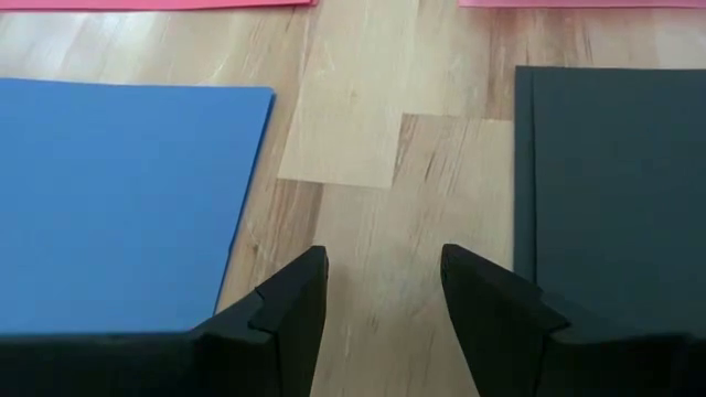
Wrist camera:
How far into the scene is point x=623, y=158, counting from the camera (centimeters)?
about 12 cm
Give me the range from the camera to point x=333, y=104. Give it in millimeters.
about 143 mm
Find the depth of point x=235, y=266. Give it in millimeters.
about 125 mm
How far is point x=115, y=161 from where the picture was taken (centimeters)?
about 15 cm
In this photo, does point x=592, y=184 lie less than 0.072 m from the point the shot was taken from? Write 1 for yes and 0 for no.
0
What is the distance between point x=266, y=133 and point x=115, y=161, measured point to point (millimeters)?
about 68 mm
